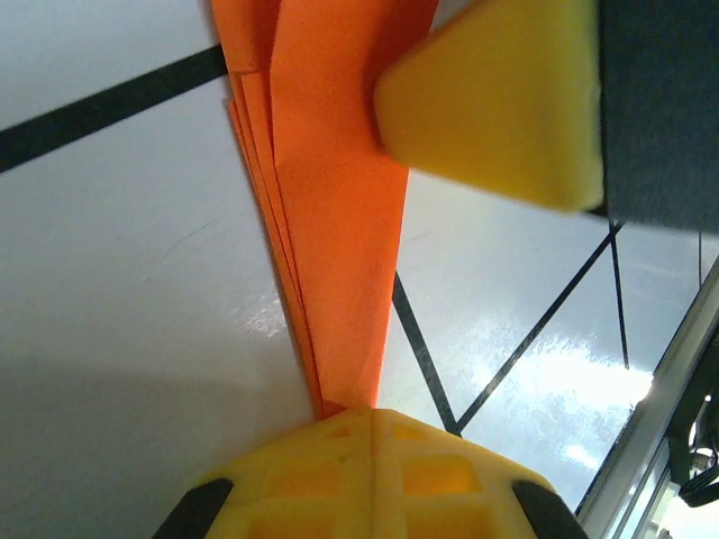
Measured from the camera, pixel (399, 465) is 69 mm away.
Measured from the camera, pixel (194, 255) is 67 mm away.
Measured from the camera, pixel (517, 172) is 66 mm away.
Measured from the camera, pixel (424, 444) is 75 mm away.
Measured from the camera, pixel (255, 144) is 69 mm away.
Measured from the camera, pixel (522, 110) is 61 mm away.
